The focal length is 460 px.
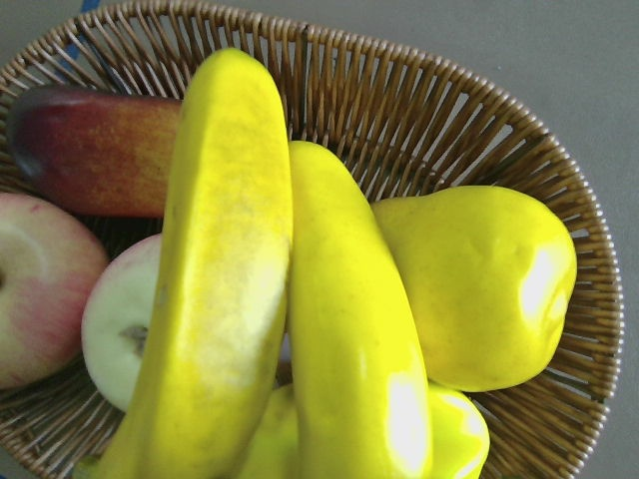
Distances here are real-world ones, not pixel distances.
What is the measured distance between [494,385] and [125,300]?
135 millimetres

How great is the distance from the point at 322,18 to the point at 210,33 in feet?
0.202

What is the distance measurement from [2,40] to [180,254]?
9.46 inches

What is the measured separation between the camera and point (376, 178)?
0.749 ft

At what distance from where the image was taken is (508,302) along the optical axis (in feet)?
0.482

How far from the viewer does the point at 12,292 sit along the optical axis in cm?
17.6

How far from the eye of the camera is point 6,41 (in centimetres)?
26.8

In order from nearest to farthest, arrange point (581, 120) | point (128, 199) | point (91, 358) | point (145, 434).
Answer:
1. point (145, 434)
2. point (91, 358)
3. point (128, 199)
4. point (581, 120)

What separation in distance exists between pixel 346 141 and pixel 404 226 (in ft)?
0.224

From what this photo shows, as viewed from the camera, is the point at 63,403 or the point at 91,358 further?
the point at 63,403

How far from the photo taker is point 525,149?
185 mm

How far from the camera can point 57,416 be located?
0.756 feet

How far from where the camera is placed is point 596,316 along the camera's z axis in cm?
18.1

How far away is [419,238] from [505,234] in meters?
0.028

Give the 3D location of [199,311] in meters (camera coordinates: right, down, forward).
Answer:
(-0.031, 0.019, 0.119)

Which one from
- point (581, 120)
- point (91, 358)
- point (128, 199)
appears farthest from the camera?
point (581, 120)

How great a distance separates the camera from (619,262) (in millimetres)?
214

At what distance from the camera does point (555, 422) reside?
18.8 cm

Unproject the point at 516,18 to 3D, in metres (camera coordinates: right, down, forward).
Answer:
(0.095, -0.107, 0.224)

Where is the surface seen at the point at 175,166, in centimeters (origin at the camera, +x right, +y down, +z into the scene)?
(-4.5, -2.2, 14.1)

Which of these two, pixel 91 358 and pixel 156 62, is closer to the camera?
pixel 91 358

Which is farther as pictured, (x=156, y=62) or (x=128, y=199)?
(x=156, y=62)

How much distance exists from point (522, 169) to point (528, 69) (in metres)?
0.064
